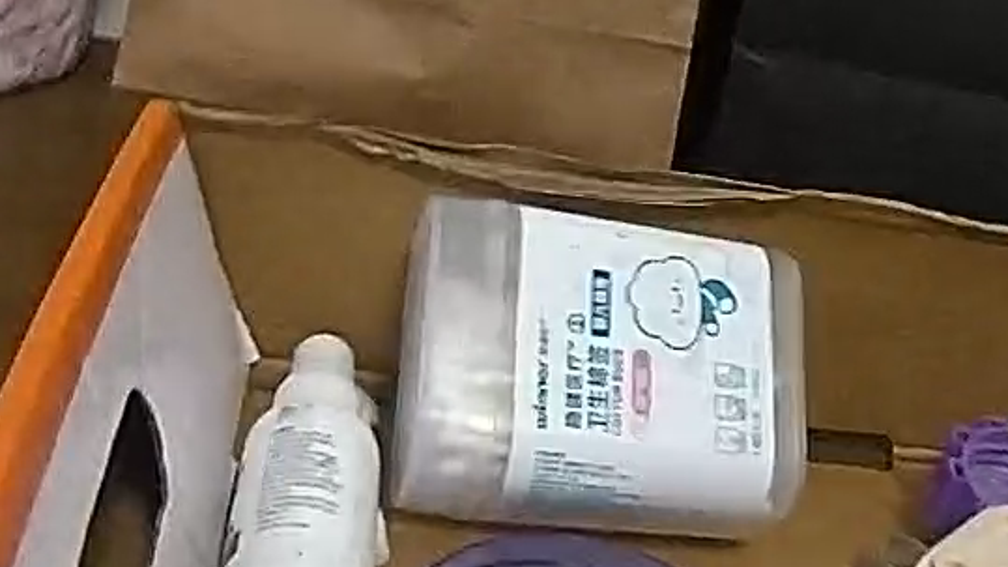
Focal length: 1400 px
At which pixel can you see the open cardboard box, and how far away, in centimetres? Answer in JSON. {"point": [32, 478], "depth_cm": 18.7}
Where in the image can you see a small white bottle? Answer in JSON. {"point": [300, 506]}
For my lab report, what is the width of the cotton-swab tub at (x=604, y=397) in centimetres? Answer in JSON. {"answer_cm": 8.6}
